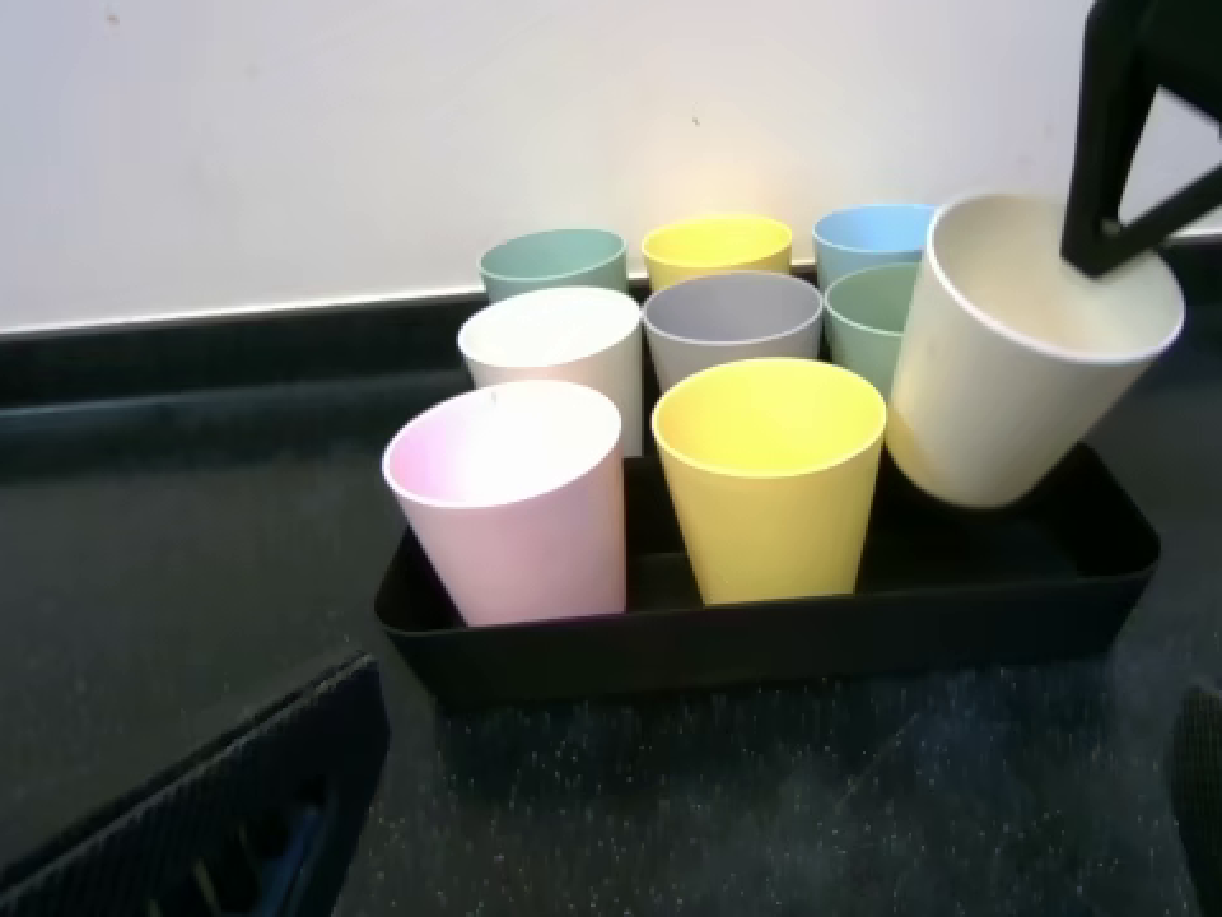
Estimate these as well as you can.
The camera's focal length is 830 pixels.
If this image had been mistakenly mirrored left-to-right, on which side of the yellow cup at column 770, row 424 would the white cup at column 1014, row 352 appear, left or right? Left
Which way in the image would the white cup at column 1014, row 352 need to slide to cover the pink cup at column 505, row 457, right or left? Left
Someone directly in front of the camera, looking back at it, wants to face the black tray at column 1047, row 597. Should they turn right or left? Left
